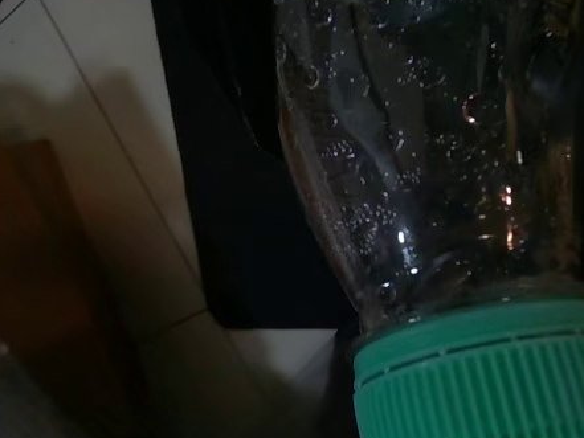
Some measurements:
Depth of the surface at <187, 384> from the viewer?
1) 94.6 cm
2) 189.8 cm
3) 380.6 cm
Answer: 1
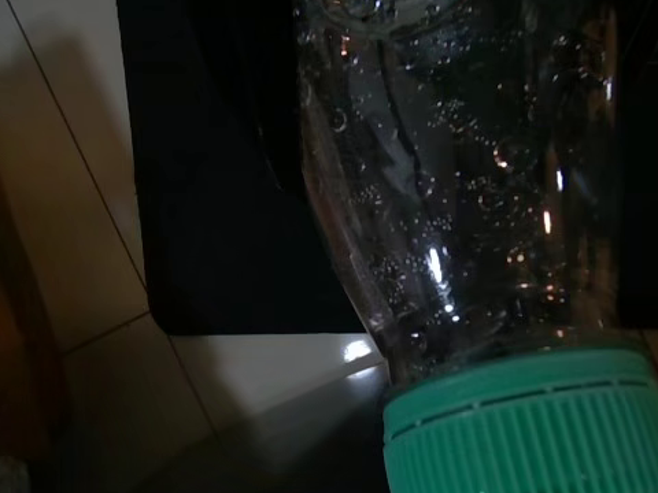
Depth of the surface at <45, 269> from the viewer?
1) 87.3 cm
2) 321.6 cm
3) 208.2 cm
4) 134.8 cm
Answer: 1
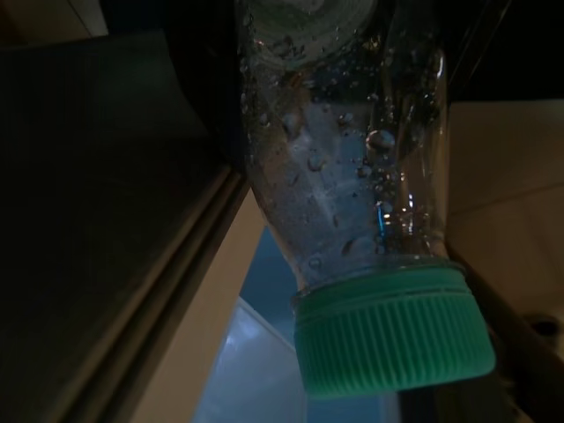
Depth of the surface at <494, 203> from the viewer?
1) 52.8 cm
2) 88.1 cm
3) 19.0 cm
4) 31.7 cm
Answer: 2
